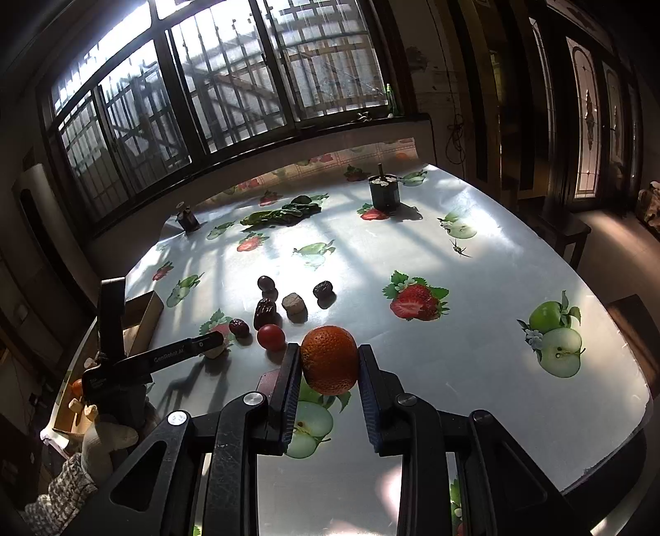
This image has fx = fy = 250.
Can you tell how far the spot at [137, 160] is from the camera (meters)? 1.265 m from the camera.
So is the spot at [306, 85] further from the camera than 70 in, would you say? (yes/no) No
